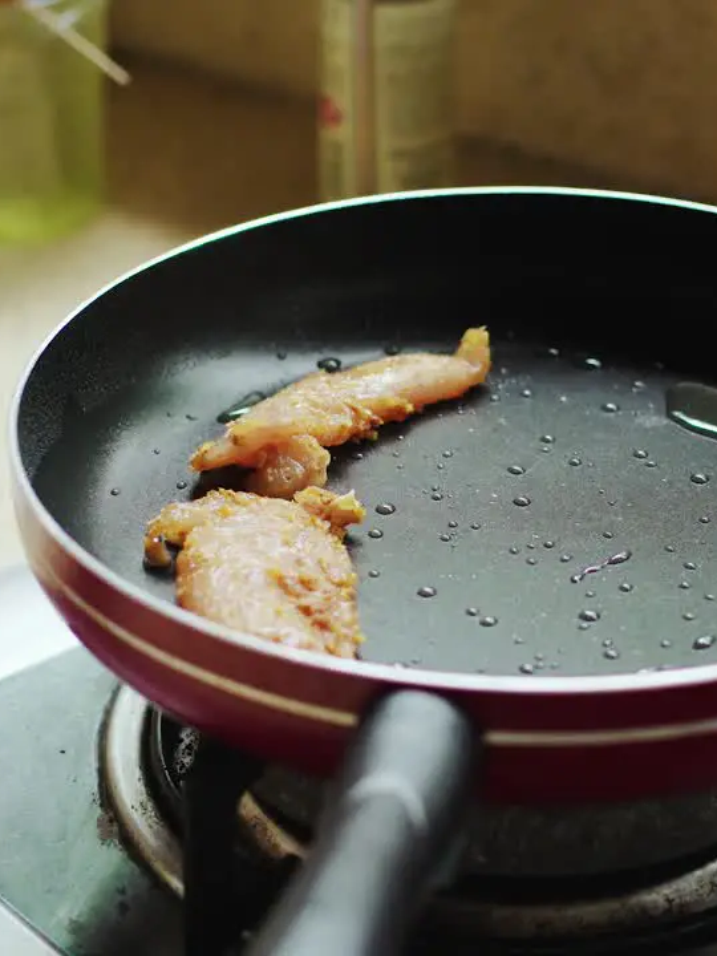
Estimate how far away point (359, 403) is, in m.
0.702
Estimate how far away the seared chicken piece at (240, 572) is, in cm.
59.1
